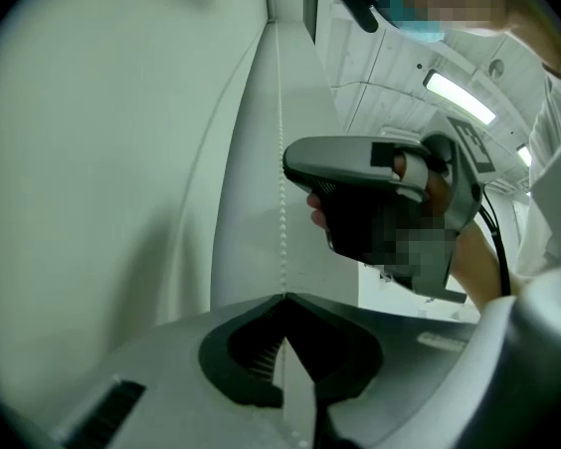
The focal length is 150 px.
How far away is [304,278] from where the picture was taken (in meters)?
0.18

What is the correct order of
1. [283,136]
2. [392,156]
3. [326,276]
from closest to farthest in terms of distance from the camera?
[392,156], [326,276], [283,136]

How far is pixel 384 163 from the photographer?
80 mm

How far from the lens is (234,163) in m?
0.23

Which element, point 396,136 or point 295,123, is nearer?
point 295,123

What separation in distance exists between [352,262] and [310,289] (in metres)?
0.07

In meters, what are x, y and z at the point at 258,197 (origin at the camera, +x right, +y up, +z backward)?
(-0.032, 0.039, -0.211)

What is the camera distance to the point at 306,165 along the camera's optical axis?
3.91 inches

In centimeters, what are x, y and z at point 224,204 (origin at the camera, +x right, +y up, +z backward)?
(-8.3, 2.9, -21.2)

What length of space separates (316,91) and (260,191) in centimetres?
27.0

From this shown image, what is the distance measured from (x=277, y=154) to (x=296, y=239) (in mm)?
136

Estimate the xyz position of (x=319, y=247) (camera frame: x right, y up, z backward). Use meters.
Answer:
(0.051, -0.030, -0.192)

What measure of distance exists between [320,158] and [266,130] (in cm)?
19.2

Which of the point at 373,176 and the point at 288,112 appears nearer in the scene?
the point at 373,176

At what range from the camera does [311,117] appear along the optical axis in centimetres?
23.9

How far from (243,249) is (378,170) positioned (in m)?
0.17

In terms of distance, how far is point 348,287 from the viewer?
17.9 centimetres

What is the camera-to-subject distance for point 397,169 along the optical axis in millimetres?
82

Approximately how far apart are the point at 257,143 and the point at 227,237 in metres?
0.16

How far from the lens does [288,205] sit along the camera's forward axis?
205 mm

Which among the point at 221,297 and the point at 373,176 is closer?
the point at 373,176

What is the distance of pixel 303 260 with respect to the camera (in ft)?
0.62

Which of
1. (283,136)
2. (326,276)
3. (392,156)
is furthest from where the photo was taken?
(283,136)
